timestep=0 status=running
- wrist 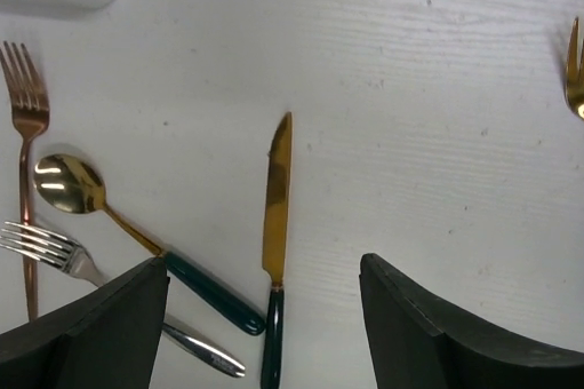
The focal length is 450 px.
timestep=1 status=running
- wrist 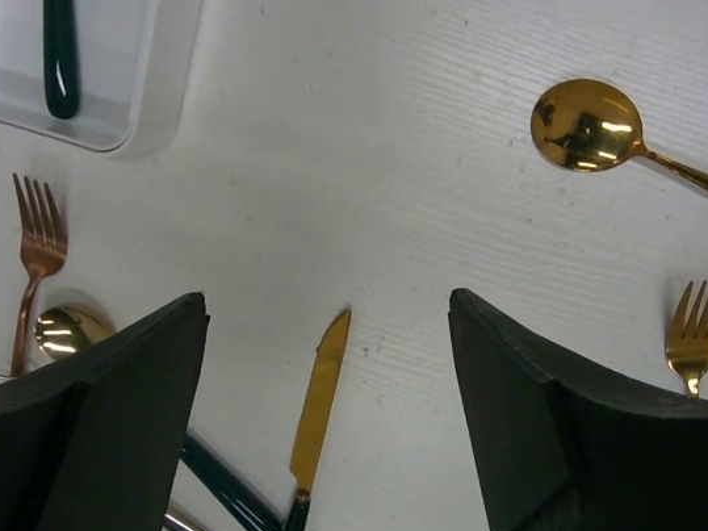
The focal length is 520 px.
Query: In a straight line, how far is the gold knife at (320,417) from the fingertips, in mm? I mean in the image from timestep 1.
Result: 160
